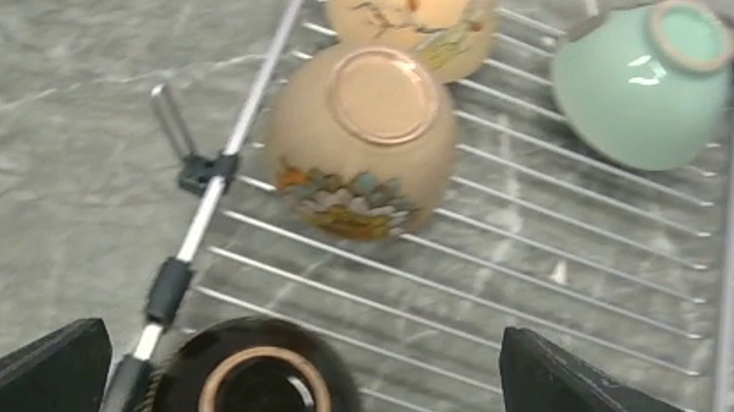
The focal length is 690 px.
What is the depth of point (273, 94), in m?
0.465
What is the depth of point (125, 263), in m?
0.405
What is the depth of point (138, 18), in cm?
46.8
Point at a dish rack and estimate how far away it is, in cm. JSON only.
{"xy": [604, 257], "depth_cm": 46.7}
